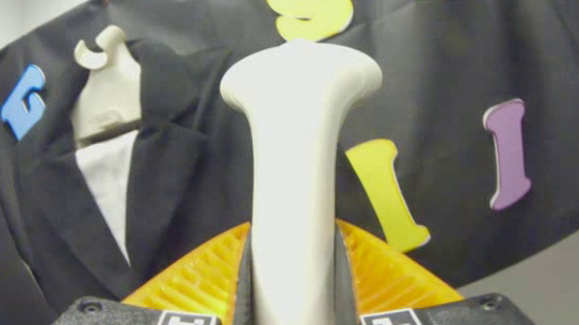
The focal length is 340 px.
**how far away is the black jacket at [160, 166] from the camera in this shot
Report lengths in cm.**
Roughly 29.7 cm from the viewpoint.

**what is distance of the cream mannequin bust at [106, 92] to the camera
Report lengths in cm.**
Somewhere near 33.8 cm.

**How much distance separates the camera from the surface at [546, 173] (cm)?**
Approximately 68.0 cm.

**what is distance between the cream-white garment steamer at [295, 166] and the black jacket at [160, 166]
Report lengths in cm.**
The distance is about 19.8 cm.

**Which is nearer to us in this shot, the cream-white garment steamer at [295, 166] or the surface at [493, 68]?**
The cream-white garment steamer at [295, 166] is the nearer one.

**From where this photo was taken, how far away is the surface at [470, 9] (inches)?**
26.1 in.

